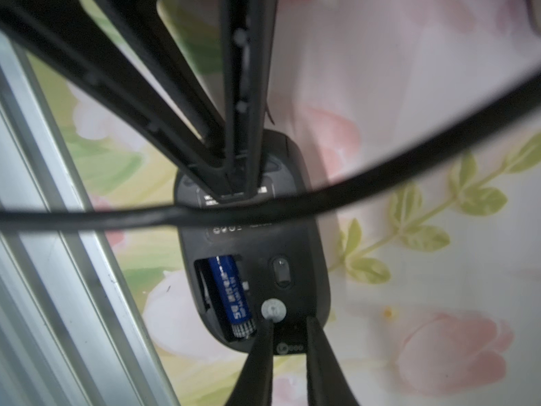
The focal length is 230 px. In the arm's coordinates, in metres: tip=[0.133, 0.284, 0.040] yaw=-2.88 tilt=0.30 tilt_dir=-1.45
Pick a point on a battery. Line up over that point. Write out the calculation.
Battery: pixel (223, 264)
Going straight down, the gripper lands at: (289, 331)
Error right in the picture ≈ -0.027 m
Error up in the picture ≈ 0.026 m
Picture right, in the arm's axes = (cos(yaw), sin(yaw)) = (cos(-2.88), sin(-2.88)) = (-0.966, -0.259)
Picture up, in the arm's axes = (-sin(yaw), cos(yaw)) = (0.259, -0.966)
Move = error right × picture right + error up × picture up = -0.027 × (-0.966, -0.259) + 0.026 × (0.259, -0.966) = (0.033, -0.018) m
Target = tip + move = (0.133, 0.284) + (0.033, -0.018) = (0.166, 0.266) m
Distance to move = √(0.033² + (-0.018)²) = 0.038 m
Lined up already (within 0.02 m)? 0.038 ≥ 0.02, so no
